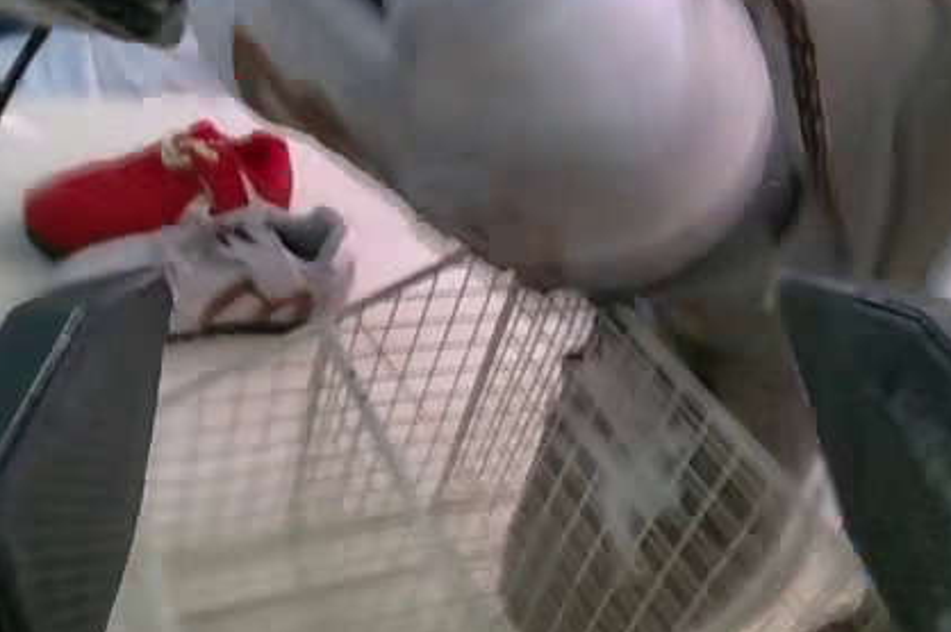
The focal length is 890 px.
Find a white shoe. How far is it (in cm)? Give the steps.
Location: (258, 271)
Edges: (203, 223), (209, 334)
Span in pixels = √((209 - 203)² + (334 - 223)²) = 111 px
Physical span ≈ 6.2 cm
Distance = focal length · physical span / span in pixels = 890 · 6.2 / 111 = 49.7 cm
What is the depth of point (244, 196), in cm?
53.4
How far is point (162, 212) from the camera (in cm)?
52.3
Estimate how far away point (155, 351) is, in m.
0.10
